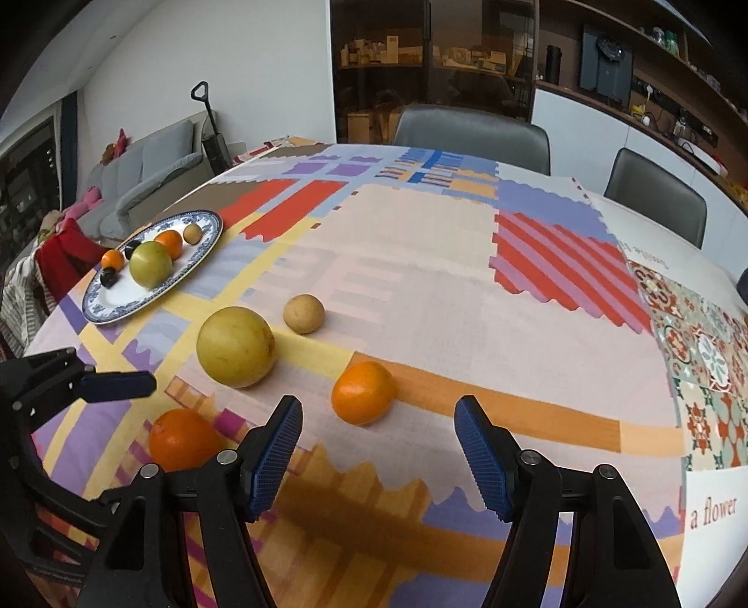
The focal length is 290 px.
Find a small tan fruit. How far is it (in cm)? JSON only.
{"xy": [305, 311], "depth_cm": 18.2}
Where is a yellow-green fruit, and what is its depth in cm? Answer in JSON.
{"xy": [237, 353], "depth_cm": 14.2}
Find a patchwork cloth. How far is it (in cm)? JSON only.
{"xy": [476, 281], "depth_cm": 23.4}
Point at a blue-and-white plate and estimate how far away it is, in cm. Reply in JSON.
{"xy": [136, 298], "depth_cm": 22.4}
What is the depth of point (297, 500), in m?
0.123
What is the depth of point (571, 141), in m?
0.719
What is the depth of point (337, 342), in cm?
19.3
